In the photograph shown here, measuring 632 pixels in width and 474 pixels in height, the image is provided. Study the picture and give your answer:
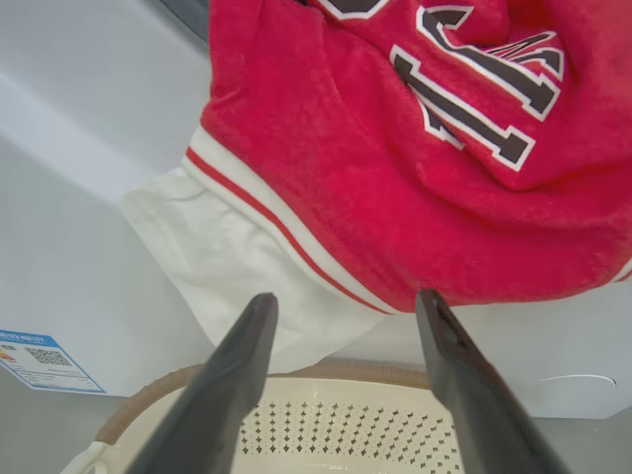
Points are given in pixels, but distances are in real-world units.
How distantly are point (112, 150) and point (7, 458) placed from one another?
30.1cm

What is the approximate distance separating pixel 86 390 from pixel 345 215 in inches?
13.24

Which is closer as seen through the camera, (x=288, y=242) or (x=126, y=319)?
(x=288, y=242)

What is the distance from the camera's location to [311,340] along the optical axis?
0.579 feet

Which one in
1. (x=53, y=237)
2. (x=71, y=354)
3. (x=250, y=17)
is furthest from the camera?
(x=71, y=354)

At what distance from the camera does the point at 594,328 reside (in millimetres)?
228

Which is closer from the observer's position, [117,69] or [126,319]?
[117,69]

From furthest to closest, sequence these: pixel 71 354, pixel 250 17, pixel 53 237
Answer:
pixel 71 354 > pixel 53 237 > pixel 250 17

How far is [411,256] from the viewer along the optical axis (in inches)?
5.34

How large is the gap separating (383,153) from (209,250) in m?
0.084

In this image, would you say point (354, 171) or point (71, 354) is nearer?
point (354, 171)

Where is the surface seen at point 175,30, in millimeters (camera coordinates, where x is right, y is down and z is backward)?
(-50, -73, -131)

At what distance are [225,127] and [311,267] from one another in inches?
2.44

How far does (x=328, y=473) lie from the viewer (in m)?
0.288

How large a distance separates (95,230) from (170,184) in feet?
0.202

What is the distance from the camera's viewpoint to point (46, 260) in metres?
0.204

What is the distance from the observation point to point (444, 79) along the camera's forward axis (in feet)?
0.389

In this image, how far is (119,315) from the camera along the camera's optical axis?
24.2 cm

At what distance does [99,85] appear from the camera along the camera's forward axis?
14.8cm

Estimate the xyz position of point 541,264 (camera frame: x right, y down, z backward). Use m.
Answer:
(0.083, 0.010, -0.124)

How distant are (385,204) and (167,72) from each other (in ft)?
0.321

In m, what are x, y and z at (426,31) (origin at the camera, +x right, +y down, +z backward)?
(0.037, -0.069, -0.117)

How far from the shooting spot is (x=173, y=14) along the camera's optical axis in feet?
0.419
